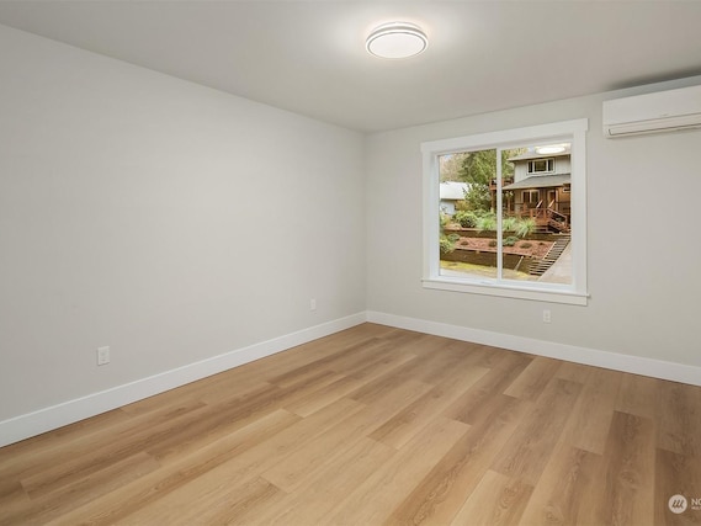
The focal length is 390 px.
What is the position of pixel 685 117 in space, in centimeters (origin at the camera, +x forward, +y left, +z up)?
(273, -244, 106)

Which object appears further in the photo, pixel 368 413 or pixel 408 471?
pixel 368 413

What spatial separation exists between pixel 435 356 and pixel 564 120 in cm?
251

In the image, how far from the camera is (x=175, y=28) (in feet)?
7.59

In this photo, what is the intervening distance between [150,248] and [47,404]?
3.89 ft

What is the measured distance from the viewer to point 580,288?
3465 mm

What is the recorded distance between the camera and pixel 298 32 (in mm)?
2327

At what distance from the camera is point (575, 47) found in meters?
2.45

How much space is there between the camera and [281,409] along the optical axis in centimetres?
274

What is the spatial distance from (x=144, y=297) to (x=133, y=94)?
1.48m

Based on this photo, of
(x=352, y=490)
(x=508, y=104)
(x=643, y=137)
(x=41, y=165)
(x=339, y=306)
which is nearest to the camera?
(x=352, y=490)

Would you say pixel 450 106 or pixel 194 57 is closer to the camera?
pixel 194 57

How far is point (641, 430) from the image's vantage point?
233cm

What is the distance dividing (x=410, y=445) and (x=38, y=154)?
287cm

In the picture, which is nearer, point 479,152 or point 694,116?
point 694,116

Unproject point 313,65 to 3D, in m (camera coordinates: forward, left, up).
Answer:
(2.81, 0.26, 1.42)

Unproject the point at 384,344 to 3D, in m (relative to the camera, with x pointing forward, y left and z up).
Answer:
(4.17, -0.38, -0.88)

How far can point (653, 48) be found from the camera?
2456 millimetres

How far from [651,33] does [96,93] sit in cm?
355

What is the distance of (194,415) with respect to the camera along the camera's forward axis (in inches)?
106

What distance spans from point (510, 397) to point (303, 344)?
219 centimetres

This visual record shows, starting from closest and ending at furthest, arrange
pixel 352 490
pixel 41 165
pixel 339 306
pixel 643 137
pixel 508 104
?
pixel 352 490 < pixel 41 165 < pixel 643 137 < pixel 508 104 < pixel 339 306

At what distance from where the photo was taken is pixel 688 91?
106 inches
